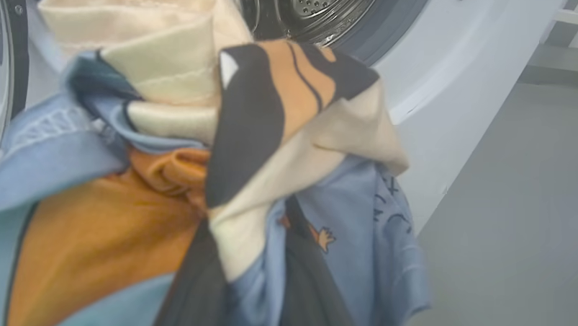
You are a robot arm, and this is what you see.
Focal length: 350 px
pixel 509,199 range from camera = 79.0 cm
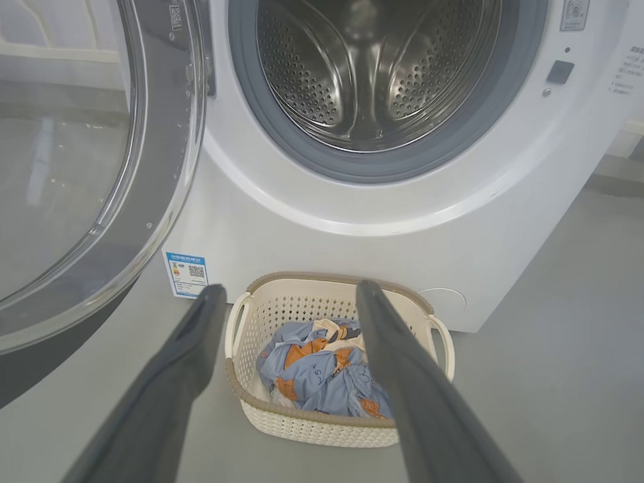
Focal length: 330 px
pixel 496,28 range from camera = 35.0 cm
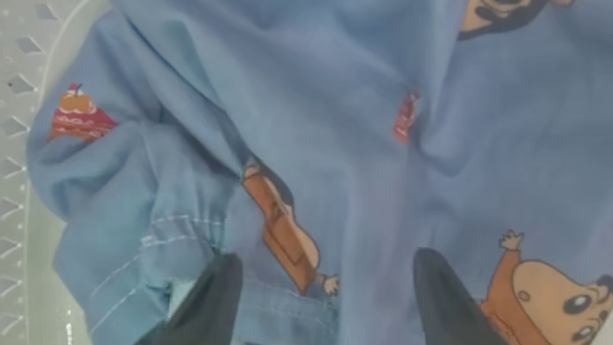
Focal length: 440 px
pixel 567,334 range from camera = 11.4 cm
